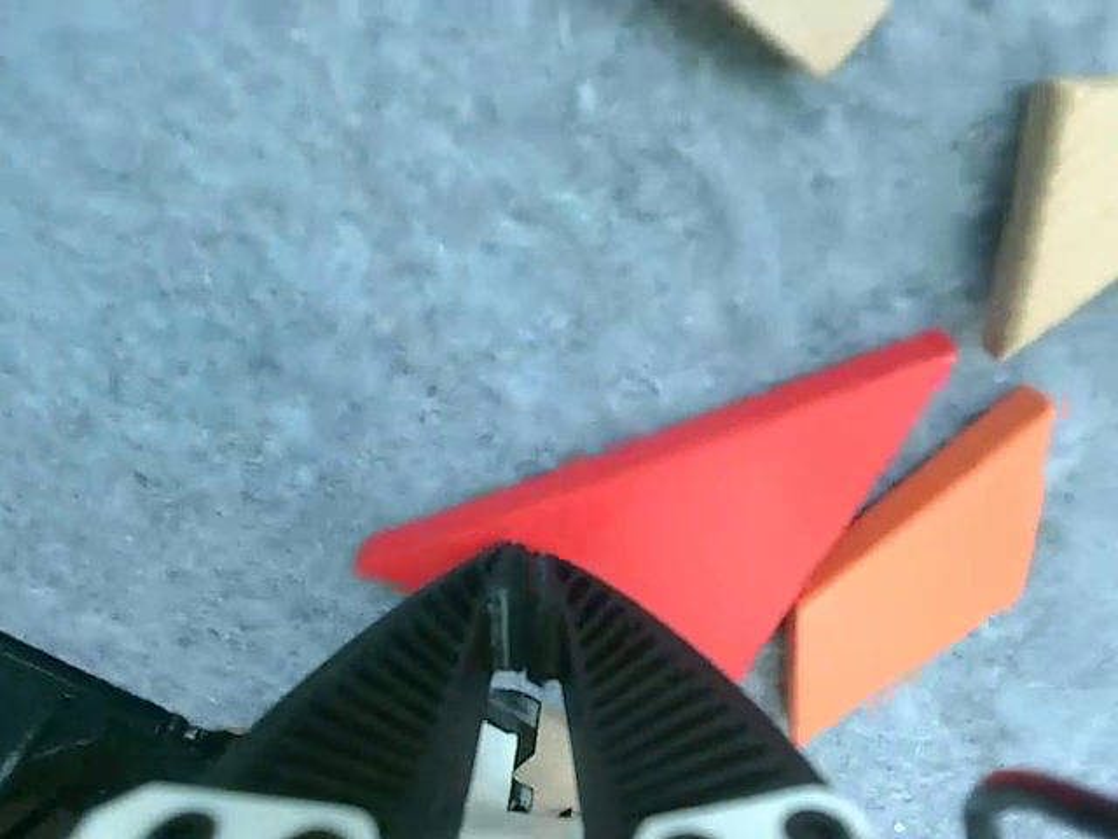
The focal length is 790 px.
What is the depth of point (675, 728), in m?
0.087
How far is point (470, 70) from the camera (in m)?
0.096
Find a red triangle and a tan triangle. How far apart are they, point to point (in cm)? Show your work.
Red triangle: at (708, 516), depth: about 12.3 cm
Tan triangle: at (1057, 257), depth: about 9.8 cm
Offset across the image: about 5.2 cm
Depth offset = 12.3 - 9.8 = 2.5 cm
Total distance = sqrt(offset across the image^2 + depth offset^2) = sqrt(5.2^2 + 2.5^2) = 5.8 cm
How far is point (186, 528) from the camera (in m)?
0.133
